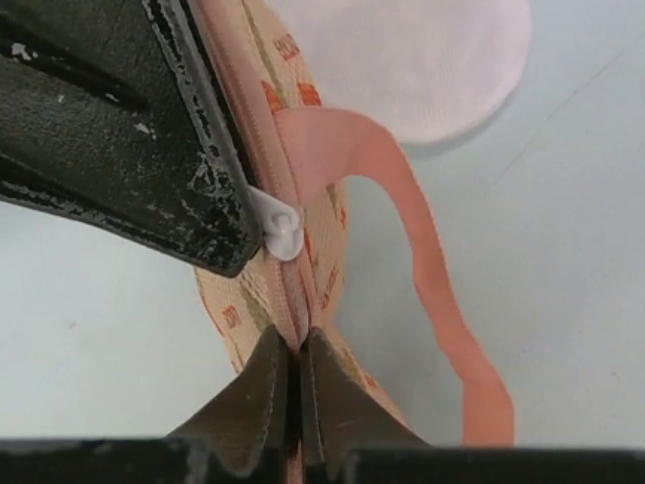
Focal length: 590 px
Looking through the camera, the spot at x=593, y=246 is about 14.9 in away.
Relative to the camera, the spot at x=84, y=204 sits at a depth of 4.5 in.
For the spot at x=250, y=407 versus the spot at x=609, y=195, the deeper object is the spot at x=609, y=195.
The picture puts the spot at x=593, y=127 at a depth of 15.9 in.
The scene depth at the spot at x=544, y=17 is 16.9 in.
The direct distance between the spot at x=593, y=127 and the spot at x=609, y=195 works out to 1.9 in.
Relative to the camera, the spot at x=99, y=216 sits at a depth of 4.6 in.
